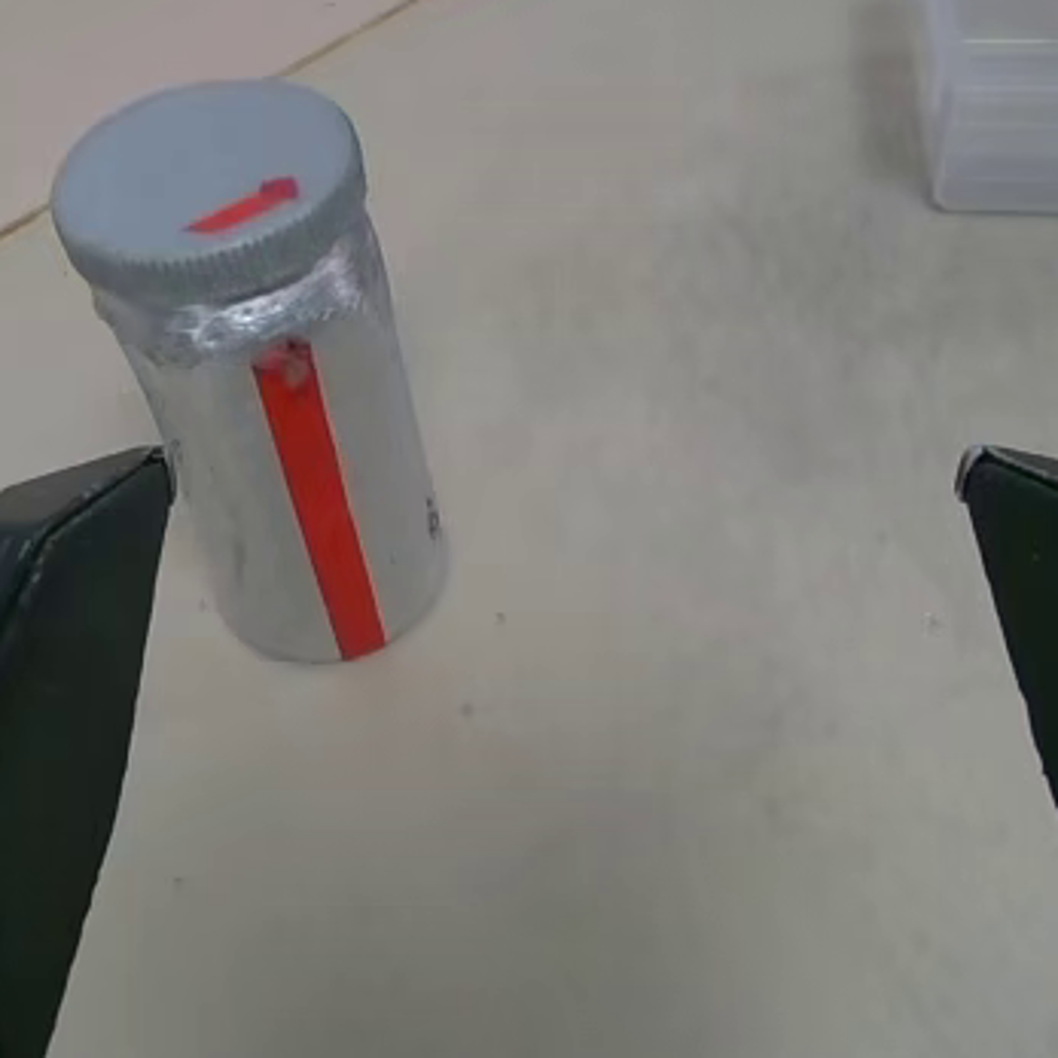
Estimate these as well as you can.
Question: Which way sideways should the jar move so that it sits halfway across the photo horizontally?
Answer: right

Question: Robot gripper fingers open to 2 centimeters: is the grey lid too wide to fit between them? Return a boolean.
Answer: true

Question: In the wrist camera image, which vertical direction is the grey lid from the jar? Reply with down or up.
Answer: up

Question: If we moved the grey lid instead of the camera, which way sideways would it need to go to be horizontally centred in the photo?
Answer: right

